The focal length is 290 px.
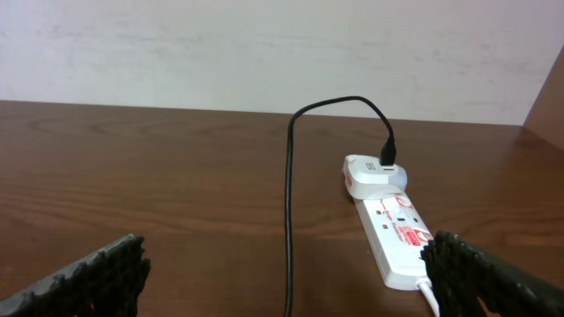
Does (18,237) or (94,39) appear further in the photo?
(94,39)

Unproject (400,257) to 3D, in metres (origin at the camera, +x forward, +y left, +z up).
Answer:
(0.273, -0.117, -0.097)

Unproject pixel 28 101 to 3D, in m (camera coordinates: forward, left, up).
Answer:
(0.607, 0.538, 0.119)

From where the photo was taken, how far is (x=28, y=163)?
420mm

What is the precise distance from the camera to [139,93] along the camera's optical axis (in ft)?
1.946

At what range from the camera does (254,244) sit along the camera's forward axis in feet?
1.018

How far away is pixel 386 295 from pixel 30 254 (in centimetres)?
35.4

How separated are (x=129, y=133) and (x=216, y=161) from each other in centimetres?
19.0

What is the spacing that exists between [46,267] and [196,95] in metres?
0.404

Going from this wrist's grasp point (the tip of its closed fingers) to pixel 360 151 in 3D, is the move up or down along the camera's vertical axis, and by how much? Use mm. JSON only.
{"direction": "up", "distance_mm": 44}

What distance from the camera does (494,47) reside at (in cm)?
55.8

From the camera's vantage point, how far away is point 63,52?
0.549 metres

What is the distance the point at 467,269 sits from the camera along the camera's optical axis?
7.2 cm

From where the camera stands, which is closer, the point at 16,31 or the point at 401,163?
the point at 401,163

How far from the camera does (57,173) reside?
40.4 centimetres

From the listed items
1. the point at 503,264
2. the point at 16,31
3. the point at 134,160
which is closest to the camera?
the point at 503,264

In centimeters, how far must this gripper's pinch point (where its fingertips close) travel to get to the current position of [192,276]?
21.3

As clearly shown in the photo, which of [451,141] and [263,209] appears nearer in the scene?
[263,209]

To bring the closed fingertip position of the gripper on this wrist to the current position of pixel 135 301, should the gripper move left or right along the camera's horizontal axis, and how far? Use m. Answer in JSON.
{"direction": "left", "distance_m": 0.044}

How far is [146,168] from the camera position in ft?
1.385

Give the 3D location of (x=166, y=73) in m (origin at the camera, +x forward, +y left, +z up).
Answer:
(0.573, 0.228, 0.169)

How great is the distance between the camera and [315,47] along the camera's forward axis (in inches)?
21.84

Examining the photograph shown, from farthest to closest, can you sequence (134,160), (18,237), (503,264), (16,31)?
(16,31) > (134,160) > (18,237) > (503,264)

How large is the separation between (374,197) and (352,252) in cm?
7.2

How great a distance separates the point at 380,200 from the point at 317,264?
113 millimetres

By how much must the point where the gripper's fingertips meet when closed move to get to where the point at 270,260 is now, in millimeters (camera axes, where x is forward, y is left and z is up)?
(199, 8, -71)

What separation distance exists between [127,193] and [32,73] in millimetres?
415
